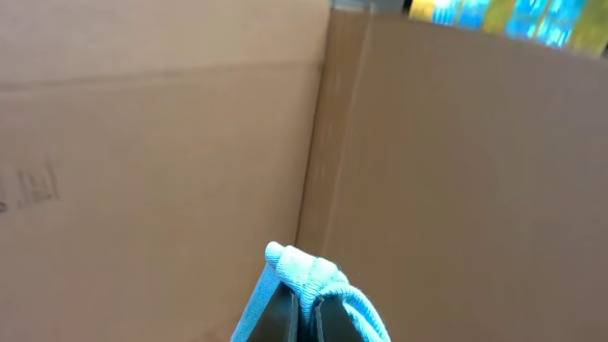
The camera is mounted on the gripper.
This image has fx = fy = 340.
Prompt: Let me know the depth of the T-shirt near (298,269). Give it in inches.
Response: 3.5 inches

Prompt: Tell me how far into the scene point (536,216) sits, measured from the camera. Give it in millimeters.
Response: 511 millimeters

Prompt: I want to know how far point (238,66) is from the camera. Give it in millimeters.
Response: 557 millimeters

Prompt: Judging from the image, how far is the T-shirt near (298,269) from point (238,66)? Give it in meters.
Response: 0.520 meters

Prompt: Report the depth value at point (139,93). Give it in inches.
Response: 18.1 inches

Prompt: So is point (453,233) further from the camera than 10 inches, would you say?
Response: yes

